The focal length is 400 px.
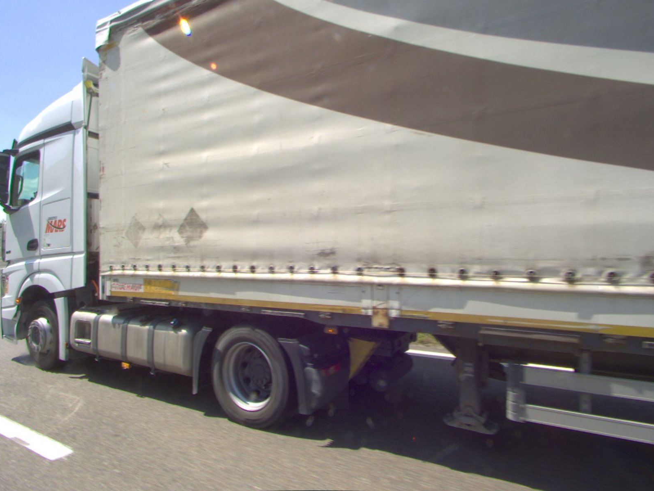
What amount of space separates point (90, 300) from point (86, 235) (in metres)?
0.80

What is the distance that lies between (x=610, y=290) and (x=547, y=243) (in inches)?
15.5

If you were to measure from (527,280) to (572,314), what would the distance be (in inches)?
11.4

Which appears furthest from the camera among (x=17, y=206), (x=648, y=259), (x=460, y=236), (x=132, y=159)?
(x=17, y=206)

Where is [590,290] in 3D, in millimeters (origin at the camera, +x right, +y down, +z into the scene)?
(1488, 247, 2320)

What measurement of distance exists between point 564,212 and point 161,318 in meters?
3.73

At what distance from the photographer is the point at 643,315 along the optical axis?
87.7 inches

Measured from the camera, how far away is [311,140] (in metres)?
3.21

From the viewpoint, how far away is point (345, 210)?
3061 mm

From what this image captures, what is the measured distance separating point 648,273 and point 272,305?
2467mm

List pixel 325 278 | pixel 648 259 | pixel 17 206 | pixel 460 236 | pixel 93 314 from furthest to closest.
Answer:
pixel 17 206
pixel 93 314
pixel 325 278
pixel 460 236
pixel 648 259

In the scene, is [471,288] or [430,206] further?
[430,206]

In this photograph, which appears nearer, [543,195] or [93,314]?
[543,195]

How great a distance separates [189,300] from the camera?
3786mm

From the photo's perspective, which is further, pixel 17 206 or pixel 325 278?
pixel 17 206

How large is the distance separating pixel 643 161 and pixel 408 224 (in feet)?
4.34

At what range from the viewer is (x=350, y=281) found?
3001 millimetres

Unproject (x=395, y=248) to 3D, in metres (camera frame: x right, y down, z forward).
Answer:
(0.49, 0.02, 2.87)

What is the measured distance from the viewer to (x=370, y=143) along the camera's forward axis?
297cm

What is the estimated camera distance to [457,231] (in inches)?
106

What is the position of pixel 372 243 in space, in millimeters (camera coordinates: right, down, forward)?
(334, -11, 2954)

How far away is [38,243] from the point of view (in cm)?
530

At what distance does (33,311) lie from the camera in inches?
223
